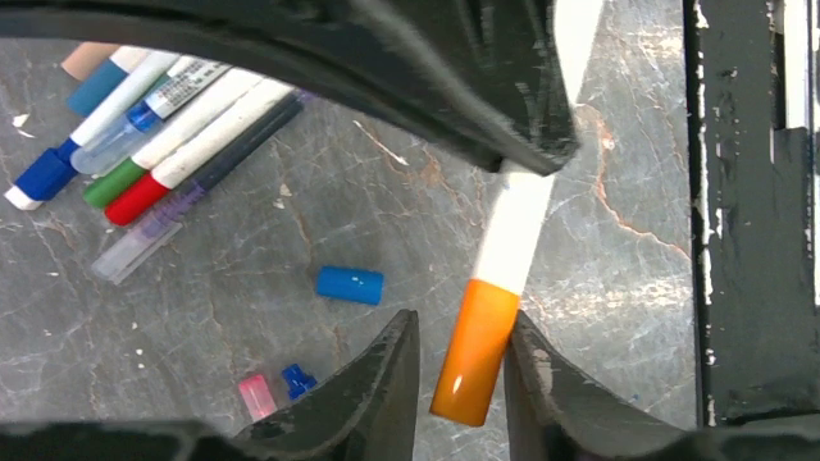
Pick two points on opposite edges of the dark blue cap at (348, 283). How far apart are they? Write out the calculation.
Physical size ~ 3.2 cm
Endpoints: (318, 278), (382, 290)
Size in the image = sqrt((382 - 318)**2 + (290 - 278)**2) = 65 px
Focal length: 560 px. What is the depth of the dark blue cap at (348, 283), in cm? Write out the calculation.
Depth = focal length * physical size / size in the image = 560 * 3.2 / 65 = 27.6 cm
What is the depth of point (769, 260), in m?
0.297
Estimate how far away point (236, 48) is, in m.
0.081
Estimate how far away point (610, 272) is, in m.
0.293
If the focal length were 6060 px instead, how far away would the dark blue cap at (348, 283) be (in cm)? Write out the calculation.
Depth = focal length * physical size / size in the image = 6060 * 3.2 / 65 = 298.3 cm
